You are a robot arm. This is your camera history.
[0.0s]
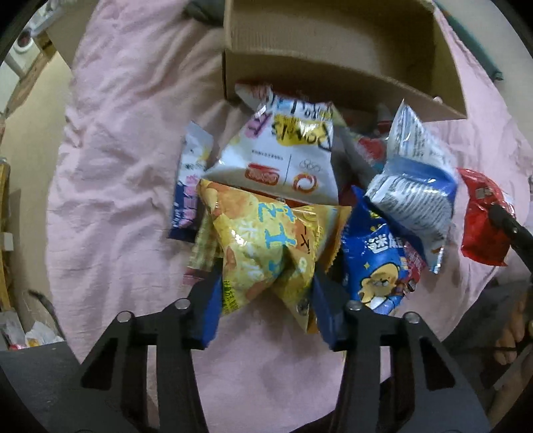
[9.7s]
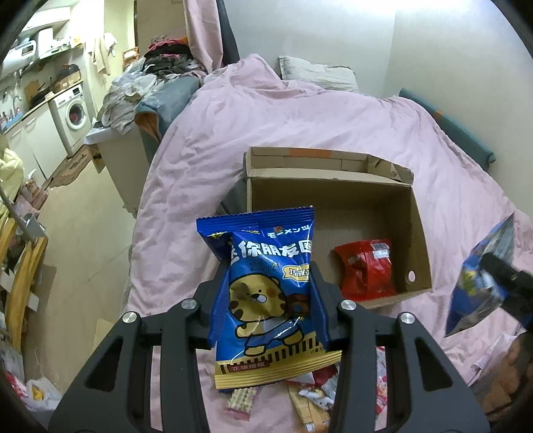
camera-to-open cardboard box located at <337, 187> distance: 298 mm.
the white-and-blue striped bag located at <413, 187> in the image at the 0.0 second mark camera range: 107 mm.
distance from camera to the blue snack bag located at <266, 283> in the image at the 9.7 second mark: 99 mm.
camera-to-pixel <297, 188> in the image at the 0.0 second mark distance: 132 mm.
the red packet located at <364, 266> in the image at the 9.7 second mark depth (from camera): 292 mm.
